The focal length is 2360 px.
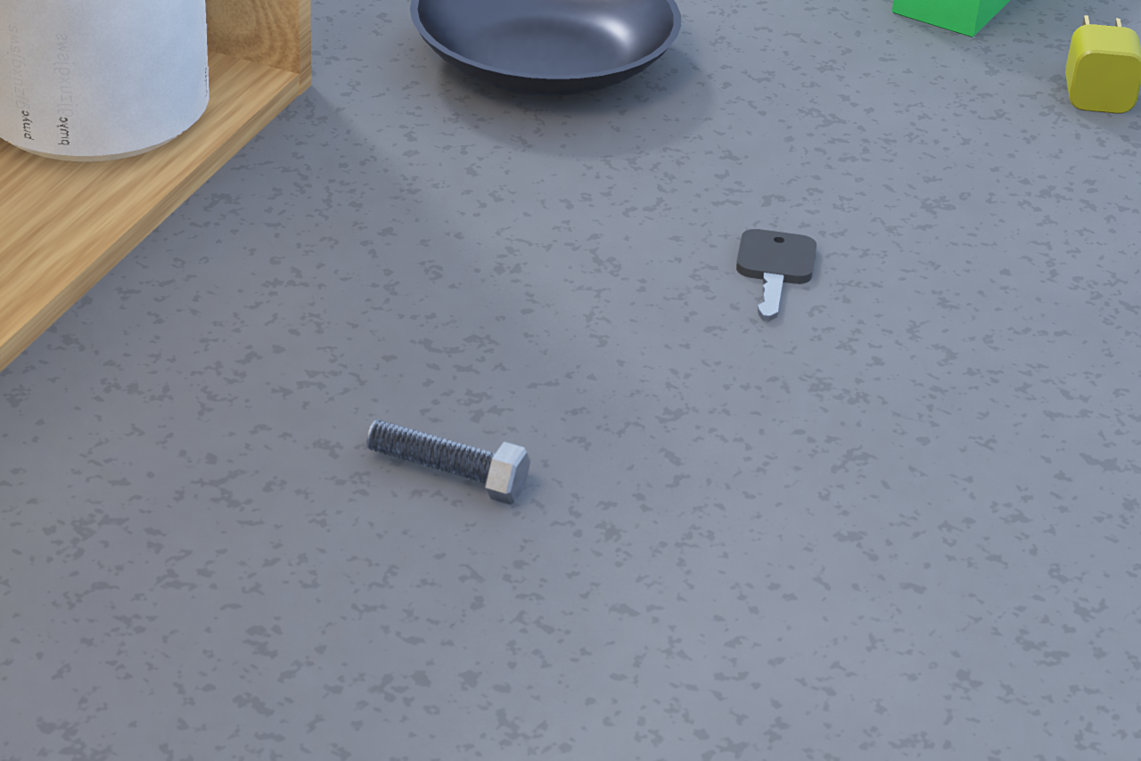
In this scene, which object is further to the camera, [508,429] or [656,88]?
[656,88]

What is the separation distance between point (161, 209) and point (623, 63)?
0.666 ft

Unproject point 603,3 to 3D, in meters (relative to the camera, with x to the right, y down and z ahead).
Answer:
(0.014, -0.153, 0.952)

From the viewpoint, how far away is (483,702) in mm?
641

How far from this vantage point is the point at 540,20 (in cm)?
95.1

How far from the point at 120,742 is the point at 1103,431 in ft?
1.077

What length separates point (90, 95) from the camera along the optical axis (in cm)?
81.4

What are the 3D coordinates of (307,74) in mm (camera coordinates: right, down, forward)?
(-100, -117, 901)

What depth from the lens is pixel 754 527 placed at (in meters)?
0.707

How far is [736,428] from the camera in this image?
2.447ft

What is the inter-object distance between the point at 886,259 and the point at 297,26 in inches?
9.37

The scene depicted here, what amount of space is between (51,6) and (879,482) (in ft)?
1.047

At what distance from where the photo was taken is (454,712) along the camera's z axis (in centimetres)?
63.7

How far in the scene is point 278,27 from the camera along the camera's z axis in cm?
88.6

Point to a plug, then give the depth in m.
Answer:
[1104, 68], 0.911 m

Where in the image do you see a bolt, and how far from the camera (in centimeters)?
(455, 458), 70.8 centimeters

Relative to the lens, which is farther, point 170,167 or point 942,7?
point 942,7

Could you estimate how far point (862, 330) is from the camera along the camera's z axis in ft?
2.604

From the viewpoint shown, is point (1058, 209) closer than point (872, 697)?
No
